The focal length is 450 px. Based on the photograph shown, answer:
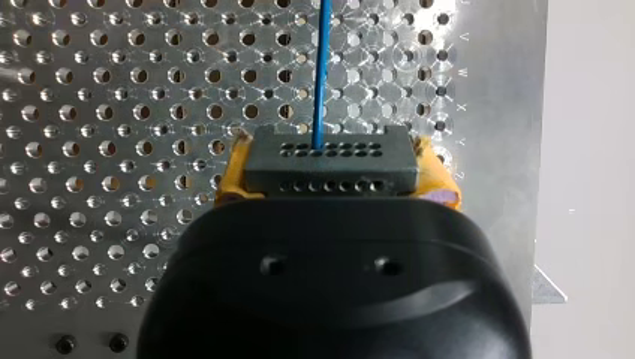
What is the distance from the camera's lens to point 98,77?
0.249 metres

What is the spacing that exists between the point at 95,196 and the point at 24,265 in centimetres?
5.8

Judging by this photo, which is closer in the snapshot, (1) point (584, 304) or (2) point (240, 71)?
(2) point (240, 71)

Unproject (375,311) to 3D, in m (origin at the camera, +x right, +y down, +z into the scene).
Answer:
(0.008, 0.018, 0.064)

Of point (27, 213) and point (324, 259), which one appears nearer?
point (324, 259)

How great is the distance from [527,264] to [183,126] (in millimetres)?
223

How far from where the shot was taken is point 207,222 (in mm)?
84

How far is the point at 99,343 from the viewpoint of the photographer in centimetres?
26.8

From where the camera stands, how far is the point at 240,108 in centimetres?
25.5

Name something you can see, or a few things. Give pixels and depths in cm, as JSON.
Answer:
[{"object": "dark connector", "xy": [330, 171], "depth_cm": 11.0}]

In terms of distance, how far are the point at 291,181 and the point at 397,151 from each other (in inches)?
1.13

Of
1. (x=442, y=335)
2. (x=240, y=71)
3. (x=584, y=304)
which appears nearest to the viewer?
(x=442, y=335)

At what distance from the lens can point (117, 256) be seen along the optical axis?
26.2cm

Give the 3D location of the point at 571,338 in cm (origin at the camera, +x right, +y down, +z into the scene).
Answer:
(17.5, 10.6, 31.0)

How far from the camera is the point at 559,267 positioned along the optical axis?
29.9 centimetres

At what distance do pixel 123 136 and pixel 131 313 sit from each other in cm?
10.4

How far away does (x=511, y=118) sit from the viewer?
10.48 inches

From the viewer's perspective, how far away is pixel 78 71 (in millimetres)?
246
